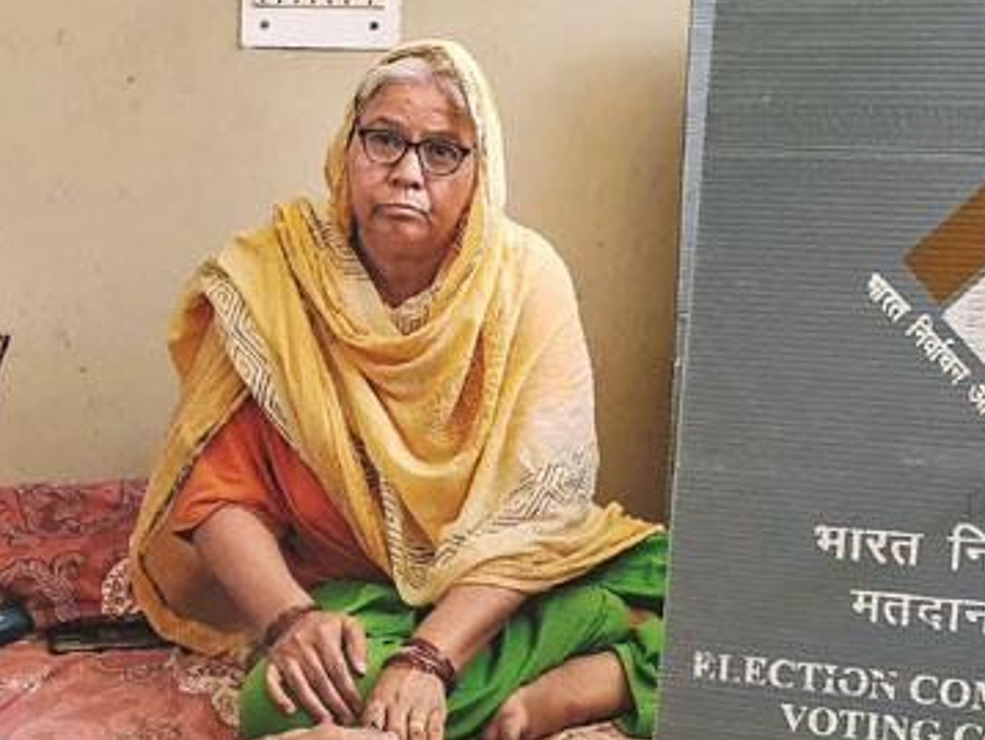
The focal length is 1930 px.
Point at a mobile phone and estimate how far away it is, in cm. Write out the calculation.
Position in the image: (103, 634)
Opposite edges: (48, 634), (158, 634)
Size in the image = 158 - 48 = 110 px
True size ~ 13.5 cm
Depth = focal length * true size / size in the image = 1930 * 13.5 / 110 = 236.9 cm
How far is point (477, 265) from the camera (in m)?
2.15
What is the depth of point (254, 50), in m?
2.76
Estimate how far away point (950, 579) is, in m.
1.56
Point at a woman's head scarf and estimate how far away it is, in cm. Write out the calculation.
Position in the image: (392, 394)
Opposite edges: (155, 466), (584, 345)
Size in the image = sqrt((584 - 155)**2 + (466 - 345)**2) = 446 px
True size ~ 50.2 cm
Depth = focal length * true size / size in the image = 1930 * 50.2 / 446 = 217.2 cm
